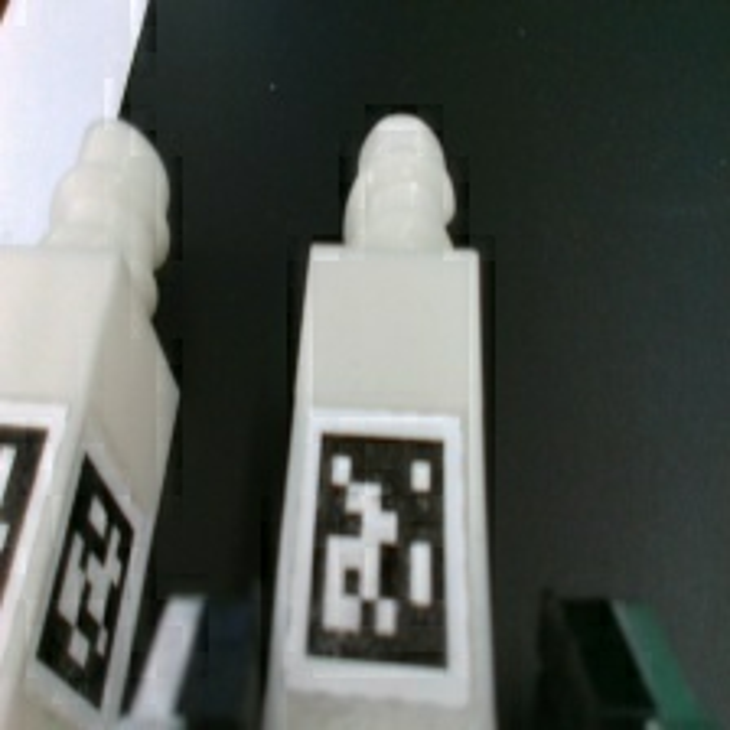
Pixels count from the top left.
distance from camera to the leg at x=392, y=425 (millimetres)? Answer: Close to 80 millimetres.
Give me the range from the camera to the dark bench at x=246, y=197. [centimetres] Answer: It's about 14.0 centimetres away.
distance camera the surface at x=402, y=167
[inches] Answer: The surface at x=402, y=167 sits about 4.0 inches away.
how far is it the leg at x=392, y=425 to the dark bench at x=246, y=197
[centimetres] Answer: I get 7.7 centimetres.
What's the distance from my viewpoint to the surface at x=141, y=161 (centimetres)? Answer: 11.6 centimetres or so.
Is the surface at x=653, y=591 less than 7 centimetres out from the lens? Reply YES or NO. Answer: NO
